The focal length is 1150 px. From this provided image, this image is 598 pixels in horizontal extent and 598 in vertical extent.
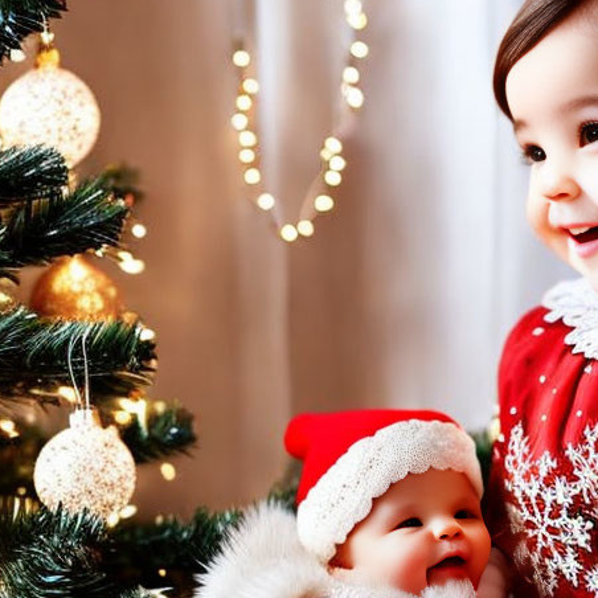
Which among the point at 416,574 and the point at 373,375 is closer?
the point at 416,574

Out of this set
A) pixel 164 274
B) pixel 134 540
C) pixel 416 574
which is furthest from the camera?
pixel 164 274

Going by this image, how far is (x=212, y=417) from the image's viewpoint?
155cm

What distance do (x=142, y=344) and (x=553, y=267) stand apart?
666 mm

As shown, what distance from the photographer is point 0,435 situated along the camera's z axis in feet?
3.99

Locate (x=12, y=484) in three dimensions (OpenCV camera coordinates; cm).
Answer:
(-30, 19, 120)

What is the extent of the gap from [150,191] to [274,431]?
1.22ft

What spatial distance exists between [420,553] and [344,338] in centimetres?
69

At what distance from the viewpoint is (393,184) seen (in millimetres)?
1532

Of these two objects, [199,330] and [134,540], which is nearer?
[134,540]

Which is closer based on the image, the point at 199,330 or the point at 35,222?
the point at 35,222

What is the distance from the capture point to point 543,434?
3.19 ft

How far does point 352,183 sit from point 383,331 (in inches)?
8.1

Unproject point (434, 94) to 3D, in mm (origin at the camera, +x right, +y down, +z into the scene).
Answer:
(177, -267, 1510)

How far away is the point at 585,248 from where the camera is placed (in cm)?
93

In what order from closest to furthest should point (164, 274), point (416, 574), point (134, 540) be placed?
point (416, 574) → point (134, 540) → point (164, 274)

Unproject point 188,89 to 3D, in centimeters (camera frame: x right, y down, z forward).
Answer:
(-14, -27, 149)

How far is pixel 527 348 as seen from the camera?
3.54ft

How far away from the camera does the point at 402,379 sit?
5.15 ft

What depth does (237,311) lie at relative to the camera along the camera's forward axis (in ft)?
5.11

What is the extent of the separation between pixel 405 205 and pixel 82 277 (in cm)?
52

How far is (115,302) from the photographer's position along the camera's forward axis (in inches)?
47.4

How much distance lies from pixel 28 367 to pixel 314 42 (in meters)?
0.70
